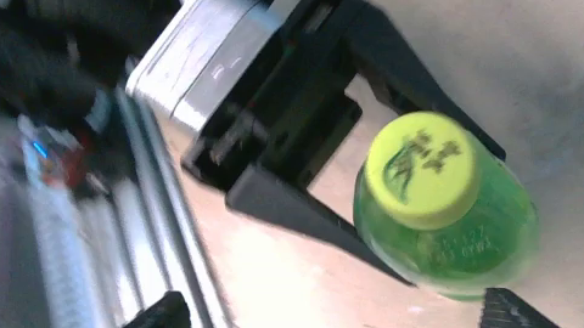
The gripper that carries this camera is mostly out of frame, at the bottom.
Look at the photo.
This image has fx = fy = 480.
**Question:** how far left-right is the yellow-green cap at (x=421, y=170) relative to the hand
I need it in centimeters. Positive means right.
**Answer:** 2.2

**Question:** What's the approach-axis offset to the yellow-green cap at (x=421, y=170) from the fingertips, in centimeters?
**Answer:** 4.1

